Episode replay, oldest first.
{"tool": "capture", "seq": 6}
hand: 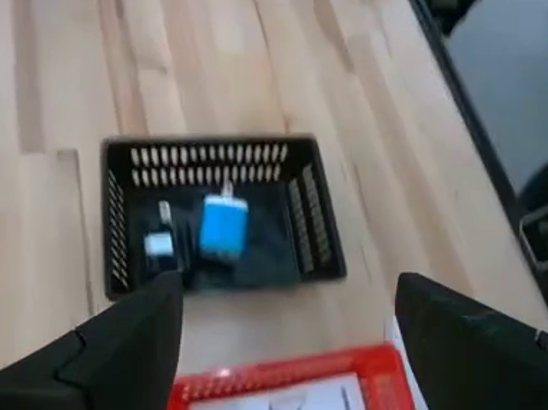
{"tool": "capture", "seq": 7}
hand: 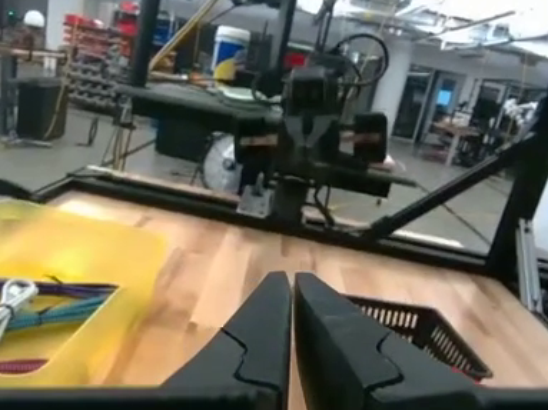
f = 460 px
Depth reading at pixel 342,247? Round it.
76 centimeters
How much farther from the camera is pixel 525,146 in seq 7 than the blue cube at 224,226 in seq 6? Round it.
40 centimeters
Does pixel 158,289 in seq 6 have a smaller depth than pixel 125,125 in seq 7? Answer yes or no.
yes
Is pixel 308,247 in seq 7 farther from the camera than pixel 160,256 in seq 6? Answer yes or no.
yes
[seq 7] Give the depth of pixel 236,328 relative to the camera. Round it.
8 centimeters
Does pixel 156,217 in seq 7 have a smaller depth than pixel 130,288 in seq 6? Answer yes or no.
no
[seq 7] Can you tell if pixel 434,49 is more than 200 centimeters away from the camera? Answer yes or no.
yes
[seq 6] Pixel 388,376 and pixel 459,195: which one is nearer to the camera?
pixel 388,376
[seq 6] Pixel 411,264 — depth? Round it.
40 centimeters
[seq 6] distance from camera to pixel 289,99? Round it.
45 centimeters
